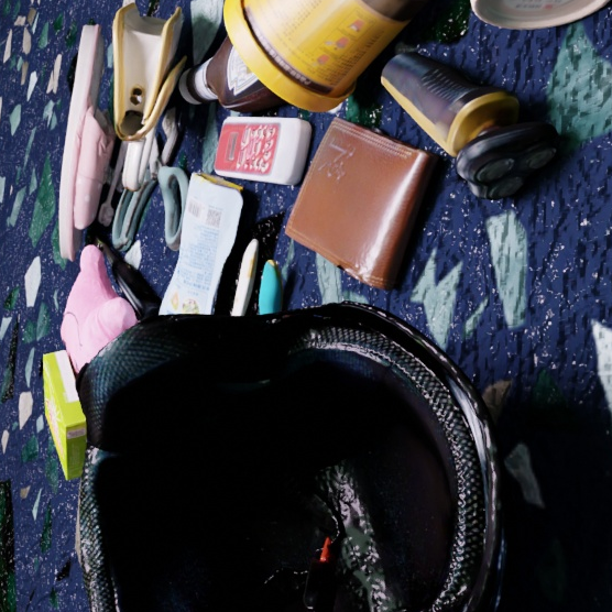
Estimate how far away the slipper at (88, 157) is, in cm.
117.3
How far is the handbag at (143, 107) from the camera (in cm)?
100.9
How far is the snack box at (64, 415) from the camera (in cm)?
108.3
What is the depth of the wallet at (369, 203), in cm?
72.9
